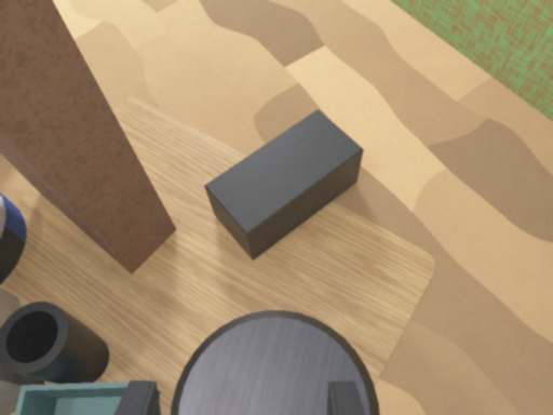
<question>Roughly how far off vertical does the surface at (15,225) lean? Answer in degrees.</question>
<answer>0</answer>
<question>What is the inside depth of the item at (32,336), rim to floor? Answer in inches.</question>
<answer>2</answer>
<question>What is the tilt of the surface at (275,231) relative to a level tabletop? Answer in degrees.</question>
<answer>90</answer>
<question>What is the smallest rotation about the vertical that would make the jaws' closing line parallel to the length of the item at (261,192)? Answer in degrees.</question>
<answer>39</answer>
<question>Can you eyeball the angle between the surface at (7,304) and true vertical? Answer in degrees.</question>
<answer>0</answer>
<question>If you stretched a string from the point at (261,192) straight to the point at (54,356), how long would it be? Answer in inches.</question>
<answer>6</answer>
